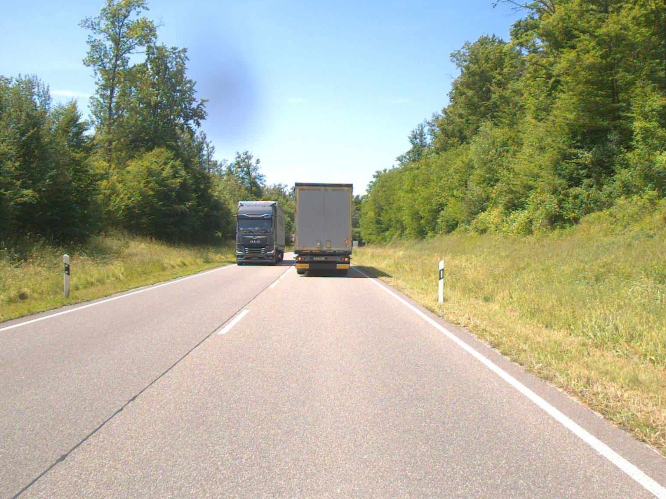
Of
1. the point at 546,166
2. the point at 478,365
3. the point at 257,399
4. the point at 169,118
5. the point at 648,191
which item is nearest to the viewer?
the point at 257,399

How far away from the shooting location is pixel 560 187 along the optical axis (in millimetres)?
30400

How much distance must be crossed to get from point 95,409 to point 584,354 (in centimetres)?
636

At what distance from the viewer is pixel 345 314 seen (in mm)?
14985

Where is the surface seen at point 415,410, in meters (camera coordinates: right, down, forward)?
(0.76, 1.41, 6.41)

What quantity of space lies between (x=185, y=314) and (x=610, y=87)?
2296 centimetres

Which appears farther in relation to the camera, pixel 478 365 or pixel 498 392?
pixel 478 365

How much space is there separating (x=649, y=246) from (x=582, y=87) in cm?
1783

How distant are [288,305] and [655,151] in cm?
1663

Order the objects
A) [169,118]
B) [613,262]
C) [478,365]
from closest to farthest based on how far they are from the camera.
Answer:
[478,365]
[613,262]
[169,118]

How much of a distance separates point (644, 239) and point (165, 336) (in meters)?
14.7

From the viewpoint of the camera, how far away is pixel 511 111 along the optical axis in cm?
5267

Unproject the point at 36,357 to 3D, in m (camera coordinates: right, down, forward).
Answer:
(-3.92, 1.36, 9.40)

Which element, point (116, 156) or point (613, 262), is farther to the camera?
point (116, 156)

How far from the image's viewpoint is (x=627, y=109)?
28.8 meters

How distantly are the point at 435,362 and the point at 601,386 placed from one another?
89.7 inches

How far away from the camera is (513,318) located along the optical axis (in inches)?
564

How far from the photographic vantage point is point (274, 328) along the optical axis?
1254cm

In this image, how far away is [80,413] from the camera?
6.32 meters

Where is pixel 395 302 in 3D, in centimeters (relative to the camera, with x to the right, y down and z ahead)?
(164, 132, 1846)

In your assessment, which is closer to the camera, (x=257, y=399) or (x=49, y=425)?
(x=49, y=425)

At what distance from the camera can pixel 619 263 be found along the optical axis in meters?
17.3

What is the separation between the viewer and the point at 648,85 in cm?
3333
